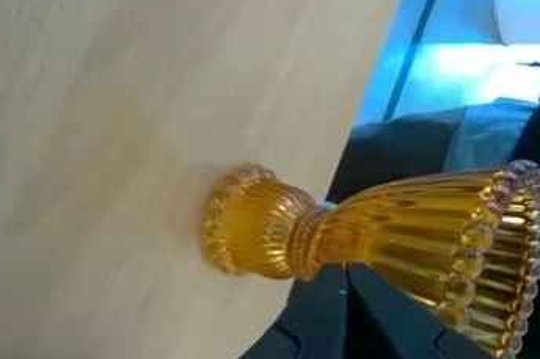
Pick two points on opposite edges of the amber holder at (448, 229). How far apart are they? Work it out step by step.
Physical size ≈ 9.9 cm
Edge pixels: (232, 171), (539, 268)
Size in pixels = √((539 − 232)² + (268 − 171)²) = 322 px
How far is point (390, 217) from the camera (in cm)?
14.0
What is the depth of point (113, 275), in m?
0.14
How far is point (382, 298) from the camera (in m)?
0.09
